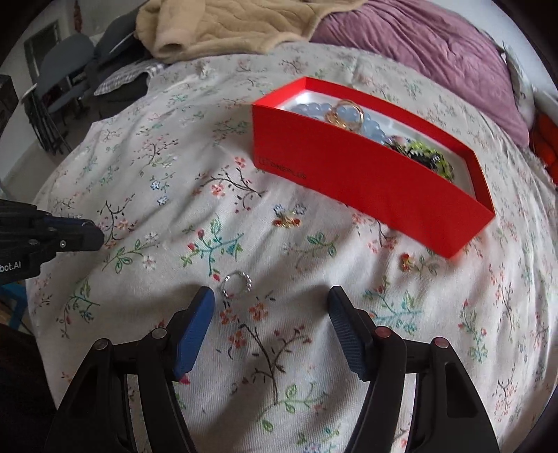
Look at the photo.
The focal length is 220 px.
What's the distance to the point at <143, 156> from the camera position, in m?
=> 0.21m
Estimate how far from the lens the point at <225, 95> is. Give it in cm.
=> 28cm
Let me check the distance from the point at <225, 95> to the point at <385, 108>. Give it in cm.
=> 24cm
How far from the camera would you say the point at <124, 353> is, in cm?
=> 6cm
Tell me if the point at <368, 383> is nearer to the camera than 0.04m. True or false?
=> false
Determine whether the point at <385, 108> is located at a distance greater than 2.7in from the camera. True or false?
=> true
